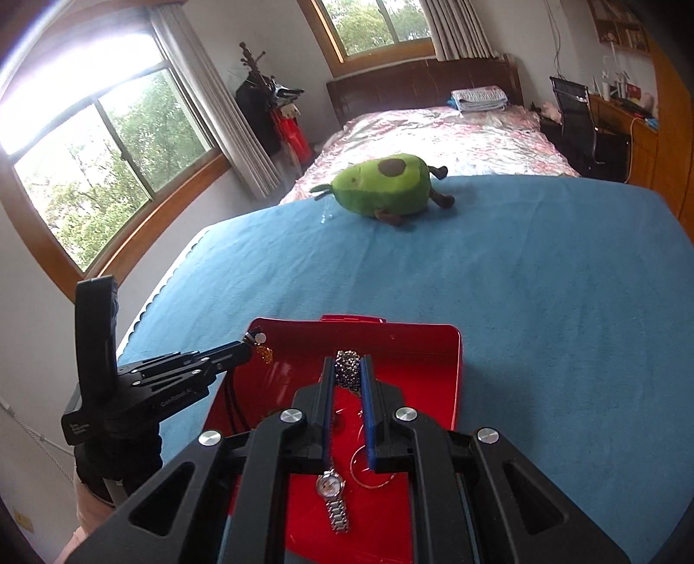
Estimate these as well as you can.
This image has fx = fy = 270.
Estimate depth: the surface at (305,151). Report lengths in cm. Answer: 205.1 cm
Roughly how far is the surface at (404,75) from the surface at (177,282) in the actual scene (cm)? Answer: 242.9 cm
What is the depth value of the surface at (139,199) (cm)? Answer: 120.8 cm
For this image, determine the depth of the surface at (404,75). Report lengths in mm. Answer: 1737 mm
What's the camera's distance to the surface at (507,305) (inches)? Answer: 11.0 in
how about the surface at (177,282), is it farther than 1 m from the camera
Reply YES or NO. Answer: NO
